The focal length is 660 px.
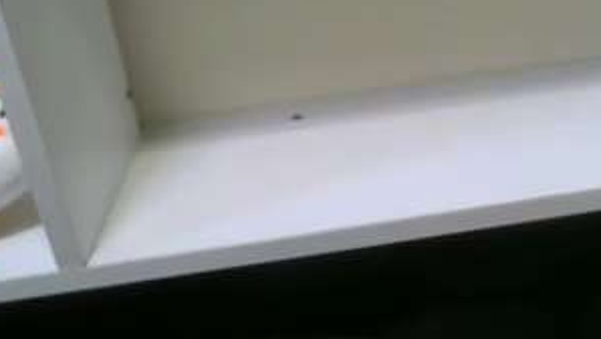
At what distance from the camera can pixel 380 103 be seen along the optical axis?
1.433 feet

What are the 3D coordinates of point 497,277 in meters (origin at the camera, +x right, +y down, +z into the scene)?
(0.125, 0.068, 0.411)

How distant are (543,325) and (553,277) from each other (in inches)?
1.84

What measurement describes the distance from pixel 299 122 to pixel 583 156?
173mm

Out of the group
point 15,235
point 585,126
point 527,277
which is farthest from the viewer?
point 527,277

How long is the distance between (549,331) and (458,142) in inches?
4.64

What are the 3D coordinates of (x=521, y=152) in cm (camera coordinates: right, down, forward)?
(12.1, -0.9, 35.6)

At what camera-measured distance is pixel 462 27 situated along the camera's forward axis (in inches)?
17.38

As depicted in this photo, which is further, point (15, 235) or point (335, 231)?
point (15, 235)

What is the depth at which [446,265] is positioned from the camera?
0.43m

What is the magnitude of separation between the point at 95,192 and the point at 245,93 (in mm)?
147

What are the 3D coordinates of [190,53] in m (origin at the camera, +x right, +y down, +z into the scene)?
(-0.070, -0.075, 0.434)

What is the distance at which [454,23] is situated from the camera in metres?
0.44

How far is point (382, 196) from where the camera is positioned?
33.3 cm

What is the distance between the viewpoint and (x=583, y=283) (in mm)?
394

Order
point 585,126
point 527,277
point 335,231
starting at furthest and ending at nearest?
point 527,277 > point 585,126 > point 335,231

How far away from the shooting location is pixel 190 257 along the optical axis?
0.31 metres

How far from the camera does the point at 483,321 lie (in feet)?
1.23

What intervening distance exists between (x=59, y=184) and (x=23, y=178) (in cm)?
4.0

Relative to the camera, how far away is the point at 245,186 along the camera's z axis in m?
0.36

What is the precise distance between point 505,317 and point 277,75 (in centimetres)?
21.2

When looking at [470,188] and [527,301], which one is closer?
[470,188]
